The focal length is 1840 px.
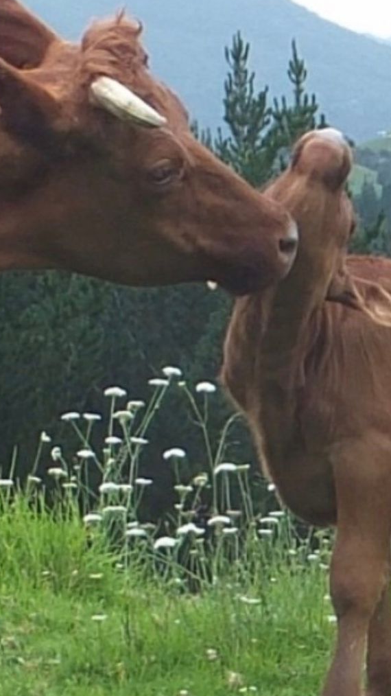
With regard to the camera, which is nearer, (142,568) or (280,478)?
(280,478)

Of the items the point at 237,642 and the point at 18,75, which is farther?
the point at 237,642

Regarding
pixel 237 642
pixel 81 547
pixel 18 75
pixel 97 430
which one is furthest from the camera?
pixel 97 430

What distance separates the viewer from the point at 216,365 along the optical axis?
2331cm

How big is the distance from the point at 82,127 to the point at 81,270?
419 mm

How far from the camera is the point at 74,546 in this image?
8.70 metres

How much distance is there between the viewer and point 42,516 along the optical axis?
8906mm

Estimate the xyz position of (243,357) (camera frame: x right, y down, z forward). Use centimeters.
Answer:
(15, 3, 584)

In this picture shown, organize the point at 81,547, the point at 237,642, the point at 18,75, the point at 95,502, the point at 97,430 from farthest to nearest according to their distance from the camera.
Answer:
the point at 97,430 → the point at 95,502 → the point at 81,547 → the point at 237,642 → the point at 18,75

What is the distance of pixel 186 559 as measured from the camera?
33.1ft

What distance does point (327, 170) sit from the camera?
18.0ft

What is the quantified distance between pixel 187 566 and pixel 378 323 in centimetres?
402

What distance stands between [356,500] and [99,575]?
3.06m

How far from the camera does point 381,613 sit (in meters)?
6.05

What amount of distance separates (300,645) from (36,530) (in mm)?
2086

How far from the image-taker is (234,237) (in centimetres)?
460

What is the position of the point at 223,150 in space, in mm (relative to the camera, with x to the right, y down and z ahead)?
(402, -2785, 26074)

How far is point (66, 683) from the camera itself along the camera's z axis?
6676 millimetres

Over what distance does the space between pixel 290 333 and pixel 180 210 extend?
1.23 metres

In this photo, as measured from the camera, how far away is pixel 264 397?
579 cm

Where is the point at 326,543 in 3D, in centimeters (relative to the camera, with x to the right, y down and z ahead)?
(59, 88, 827)

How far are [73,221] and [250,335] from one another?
1.36 meters
